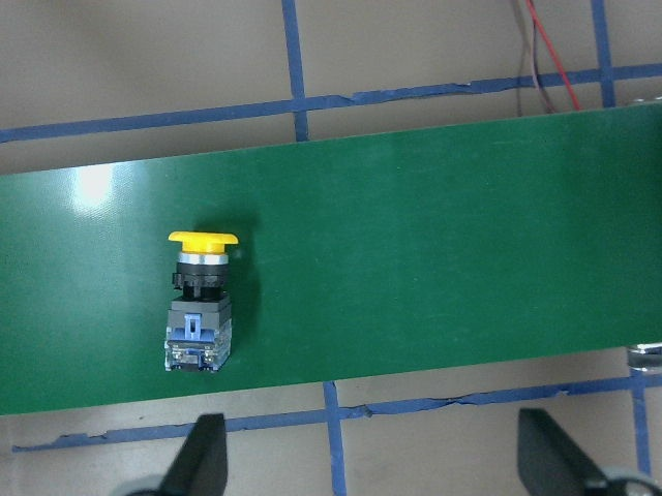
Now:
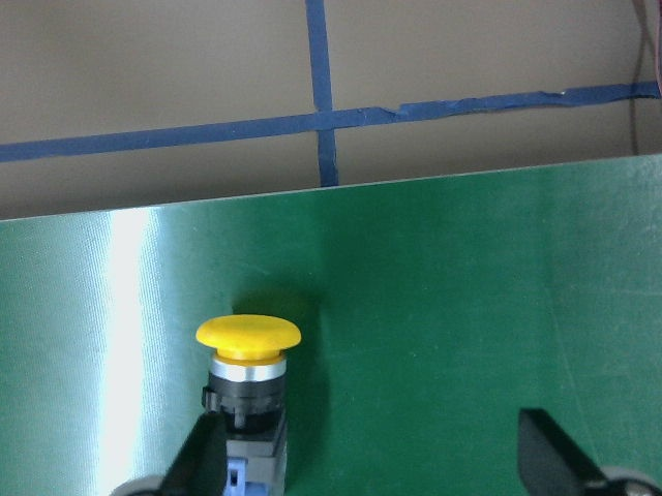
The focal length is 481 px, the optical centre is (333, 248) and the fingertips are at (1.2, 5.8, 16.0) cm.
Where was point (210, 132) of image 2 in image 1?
[215, 114]
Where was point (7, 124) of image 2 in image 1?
[62, 109]
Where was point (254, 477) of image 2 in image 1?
[207, 326]
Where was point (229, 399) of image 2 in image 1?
[189, 276]
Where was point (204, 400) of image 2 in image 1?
[173, 280]
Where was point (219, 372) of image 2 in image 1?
[183, 260]
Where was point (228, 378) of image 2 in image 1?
[188, 262]
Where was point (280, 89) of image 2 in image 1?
[267, 82]
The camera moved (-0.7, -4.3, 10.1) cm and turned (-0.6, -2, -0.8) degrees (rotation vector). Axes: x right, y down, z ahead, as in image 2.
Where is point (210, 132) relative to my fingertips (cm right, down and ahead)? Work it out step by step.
In image 1: (215, 114)
Lens distortion: small
Corrected for the turn = (215, 114) rotated by (0.6, 2, 0.8) degrees = (234, 108)
Shift in x = 234 - 210 = 24 px
Pixels from centre = 234 - 333 = -99 px
Depth = (focal length × move right - pixels from centre × move ahead) / shift = (481 × (-0.7) - (-99) × 10.1) / 24 = (-336.7 - (-999.9)) / 24 = 663.2 / 24 = 27.6 cm
Right of the camera = (x - centre x) × depth / focal length = (210 - 333) × 27.6 / 481 = -7.1 cm
Down from the camera = (y - centre y) × depth / focal length = (132 - 248) × 27.6 / 481 = -6.7 cm
From the fingertips = (right, down, depth) - fingertips = (-7.1, -6.7, 27.6) - (1.2, 5.8, 16.0) = (-8.3, -12.5, 11.6) cm
Would closing now pinch that exact spot? no
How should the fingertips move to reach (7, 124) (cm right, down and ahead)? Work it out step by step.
In image 1: (62, 109)
Lens distortion: small
Corrected for the turn = (62, 109) rotated by (0.6, 2, 0.8) degrees = (85, 103)
Shift in x = 85 - 7 = 78 px
Pixels from centre = 85 - 333 = -248 px
Depth = (focal length × move right - pixels from centre × move ahead) / shift = (481 × (-0.7) - (-248) × 10.1) / 78 = (-336.7 - (-2504.8)) / 78 = 2168.1 / 78 = 27.8 cm
Right of the camera = (x - centre x) × depth / focal length = (7 - 333) × 27.8 / 481 = -18.8 cm
Down from the camera = (y - centre y) × depth / focal length = (124 - 248) × 27.8 / 481 = -7.2 cm
From the fingertips = (right, down, depth) - fingertips = (-18.8, -7.2, 27.8) - (1.2, 5.8, 16.0) = (-20.0, -13.0, 11.8) cm
Would closing now pinch that exact spot? no
